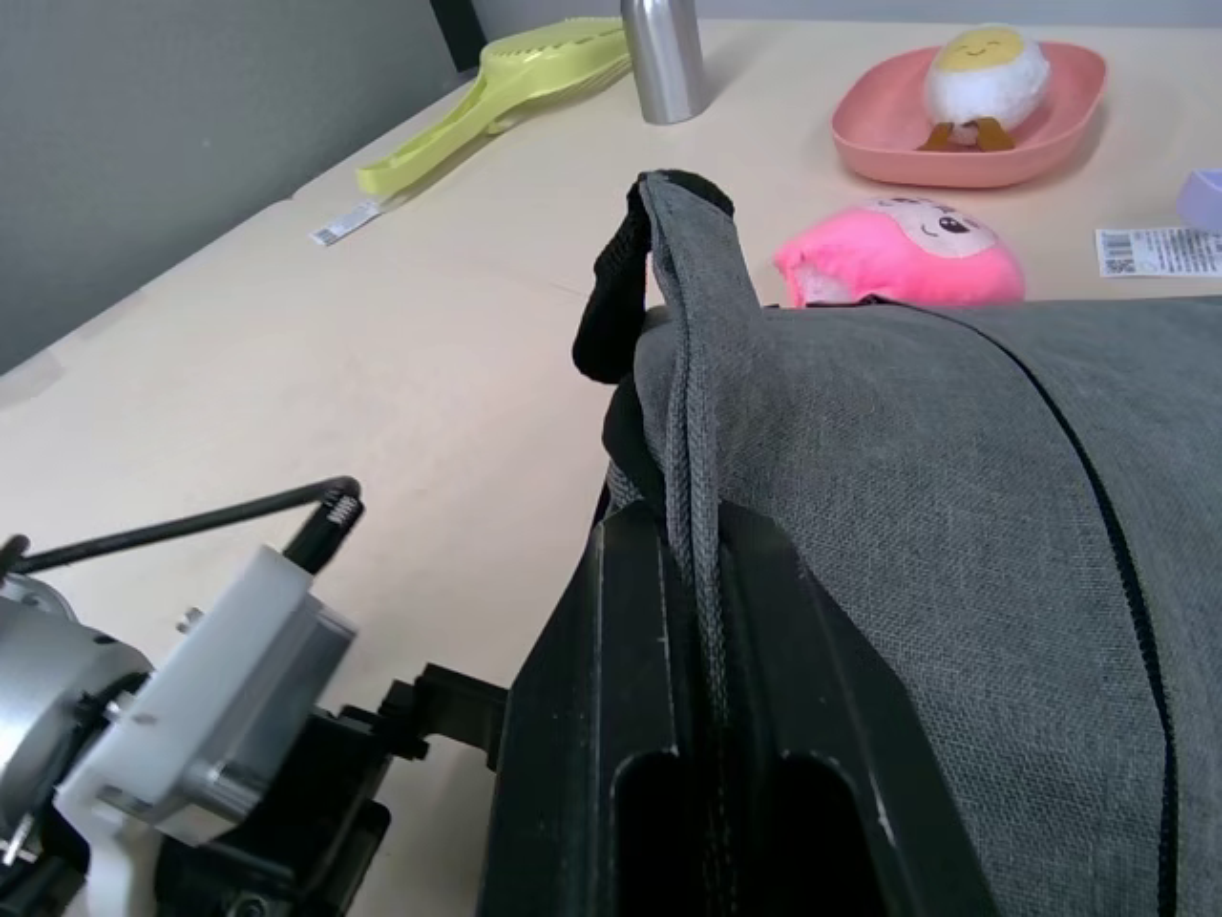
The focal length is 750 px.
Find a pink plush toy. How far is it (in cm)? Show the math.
Pixel: (898, 249)
Opposite edges: (776, 253), (1008, 251)
Span in pixels = √((1008 − 776)² + (253 − 251)²) = 232 px
Physical span ≈ 10.0 cm
Depth = focal length × physical span ÷ span in pixels = 750 × 10.0 ÷ 232 = 32.3 cm
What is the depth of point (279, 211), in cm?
68.5
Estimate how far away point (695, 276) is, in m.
0.105
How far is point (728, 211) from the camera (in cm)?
12.9
